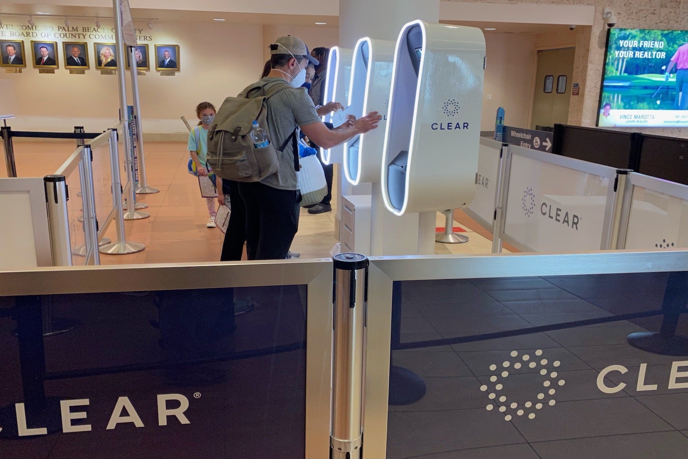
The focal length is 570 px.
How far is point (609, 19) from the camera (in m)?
10.875
